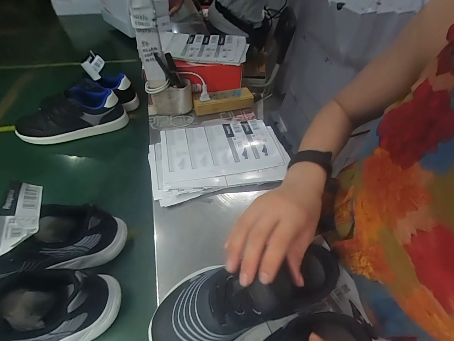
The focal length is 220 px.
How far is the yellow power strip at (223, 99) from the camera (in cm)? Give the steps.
Opposite edges: (193, 105), (253, 97)
Physical span: about 15.9 cm
Span in pixels = sqrt((253 - 193)^2 + (105 - 97)^2) = 61 px
Depth = focal length * physical span / span in pixels = 220 * 15.9 / 61 = 57.3 cm
